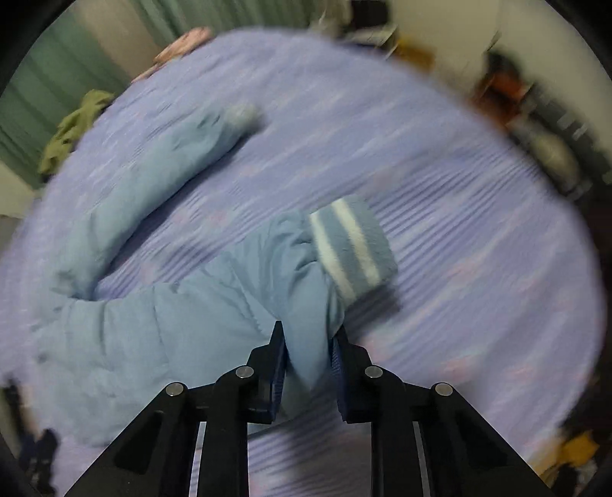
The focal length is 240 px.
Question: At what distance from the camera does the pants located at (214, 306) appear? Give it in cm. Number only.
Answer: 13.6

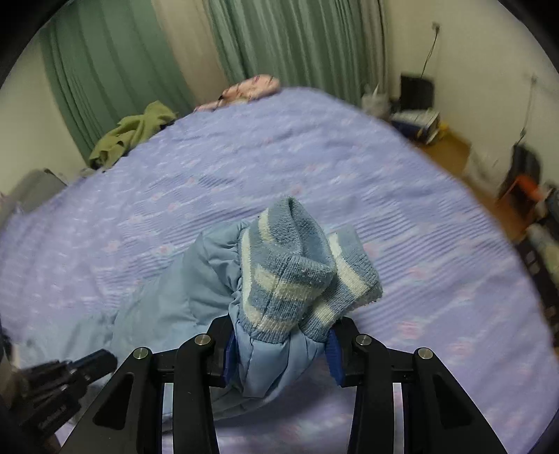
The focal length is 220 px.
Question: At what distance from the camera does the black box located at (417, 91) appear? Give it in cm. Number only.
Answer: 130.0

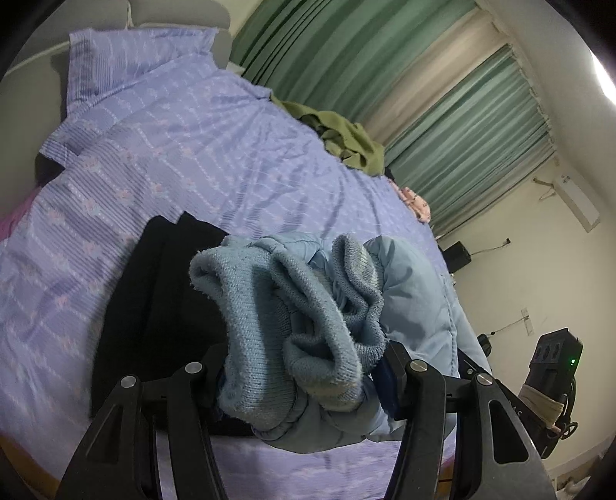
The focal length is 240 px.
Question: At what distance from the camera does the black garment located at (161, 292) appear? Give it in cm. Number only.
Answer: 24.8

